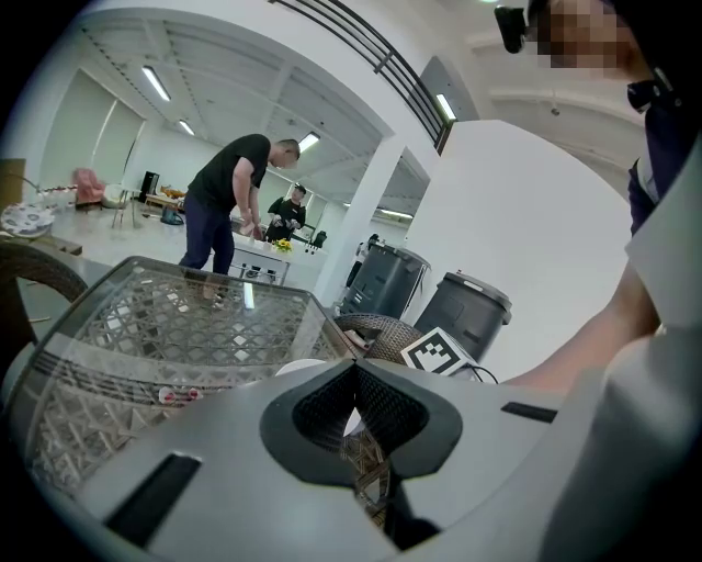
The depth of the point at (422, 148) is 6 ft.
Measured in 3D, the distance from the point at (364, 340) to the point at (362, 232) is 4 ft.
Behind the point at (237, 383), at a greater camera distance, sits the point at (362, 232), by 5 ft.
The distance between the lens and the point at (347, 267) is 6 ft.
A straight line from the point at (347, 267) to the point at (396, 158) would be 5 ft long.
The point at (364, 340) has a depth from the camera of 5 ft.
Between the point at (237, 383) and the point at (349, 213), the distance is 6 ft.
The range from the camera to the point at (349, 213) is 6 ft.
